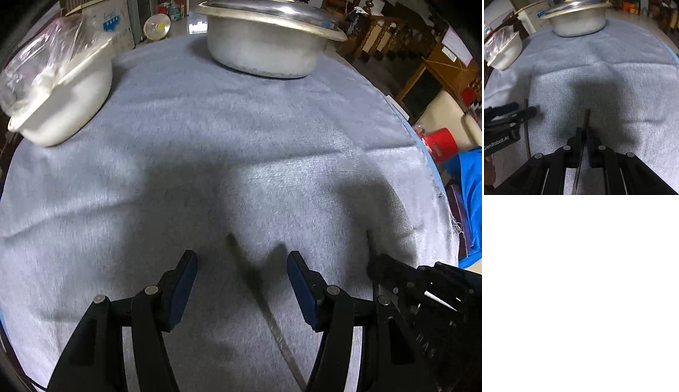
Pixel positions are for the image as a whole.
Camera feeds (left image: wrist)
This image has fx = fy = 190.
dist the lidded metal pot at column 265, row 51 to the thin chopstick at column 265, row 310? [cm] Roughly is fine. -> 27
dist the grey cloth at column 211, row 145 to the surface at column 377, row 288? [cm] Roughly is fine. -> 21
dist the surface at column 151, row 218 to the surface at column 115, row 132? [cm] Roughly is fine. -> 12
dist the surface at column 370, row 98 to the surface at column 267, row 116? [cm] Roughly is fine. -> 26
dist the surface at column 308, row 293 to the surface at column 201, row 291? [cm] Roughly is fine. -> 8
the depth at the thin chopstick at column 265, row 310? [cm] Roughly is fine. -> 12
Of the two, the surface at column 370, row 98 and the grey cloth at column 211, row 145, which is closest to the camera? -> grey cloth at column 211, row 145
